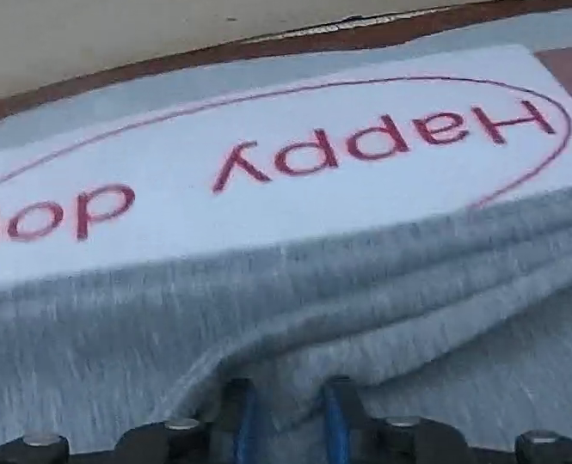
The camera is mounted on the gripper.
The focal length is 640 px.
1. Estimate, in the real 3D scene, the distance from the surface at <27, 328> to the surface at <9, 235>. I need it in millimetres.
Around 102 millimetres.
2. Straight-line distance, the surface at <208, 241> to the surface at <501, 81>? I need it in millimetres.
Around 154 millimetres.
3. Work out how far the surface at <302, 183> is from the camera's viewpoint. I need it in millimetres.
Around 248 millimetres.
